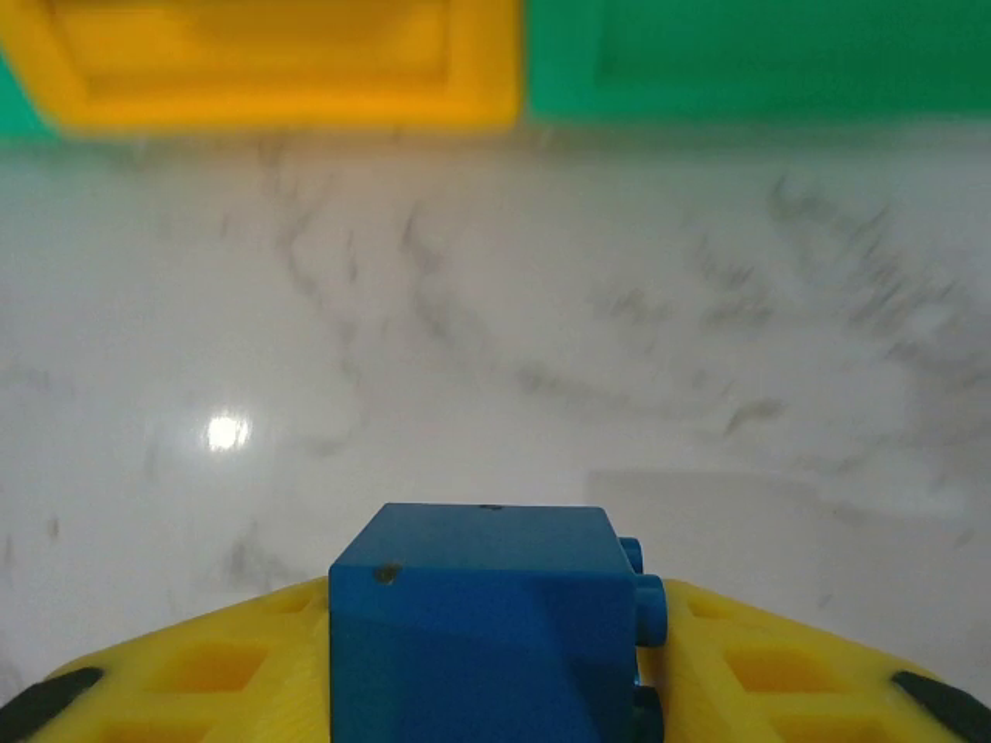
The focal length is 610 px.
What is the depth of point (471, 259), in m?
0.17
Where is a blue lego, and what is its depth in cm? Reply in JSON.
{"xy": [490, 623], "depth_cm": 7.6}
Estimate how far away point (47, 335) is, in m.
0.18
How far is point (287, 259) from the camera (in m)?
0.18
